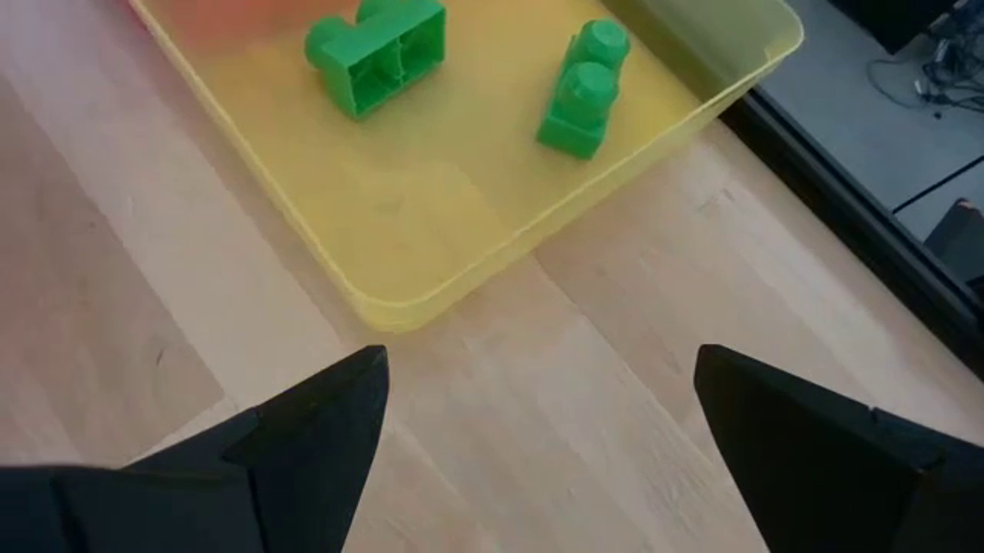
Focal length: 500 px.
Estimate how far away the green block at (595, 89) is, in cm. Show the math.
Real span ≈ 2.8 cm
Edge pixels: (560, 77), (616, 96)
Span in pixels = √((616 - 560)² + (96 - 77)²) = 59 px
Distance from the camera = focal length · real span / span in pixels = 500 · 2.8 / 59 = 23.7 cm
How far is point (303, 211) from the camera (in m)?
0.223
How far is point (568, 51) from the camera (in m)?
0.263
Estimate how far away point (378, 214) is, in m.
0.230
